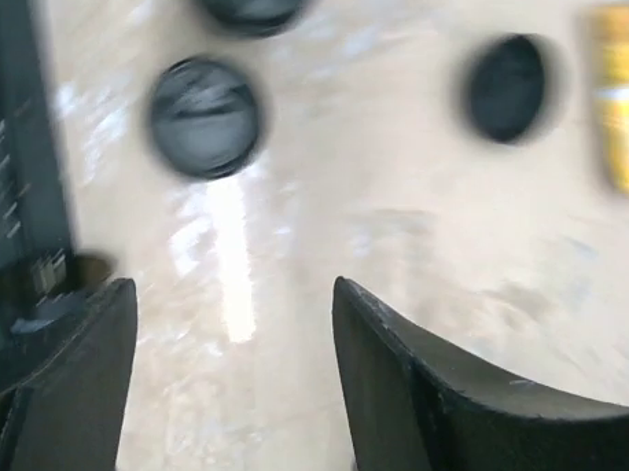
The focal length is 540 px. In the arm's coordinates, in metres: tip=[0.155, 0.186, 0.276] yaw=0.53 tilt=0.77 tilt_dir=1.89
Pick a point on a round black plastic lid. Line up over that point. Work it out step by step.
Round black plastic lid: pixel (206, 118)
Going straight down, the gripper lands at: (167, 203)
Error right in the image: about 0.030 m
Error up in the image: about 0.065 m
Image right, in the arm's axes = (cos(yaw), sin(yaw)) = (cos(0.53), sin(0.53)) = (0.863, 0.506)
Image up, in the arm's axes = (-sin(yaw), cos(yaw)) = (-0.506, 0.863)
Move = error right * image right + error up * image up = 0.030 * (0.863, 0.506) + 0.065 * (-0.506, 0.863) = (-0.007, 0.071) m
New position = tip + move = (0.155, 0.186) + (-0.007, 0.071) = (0.148, 0.257) m
Length of the move = sqrt((-0.007)^2 + 0.071^2) = 0.071 m
Already lined up (within 0.02 m)? 0.071 >= 0.02, so no
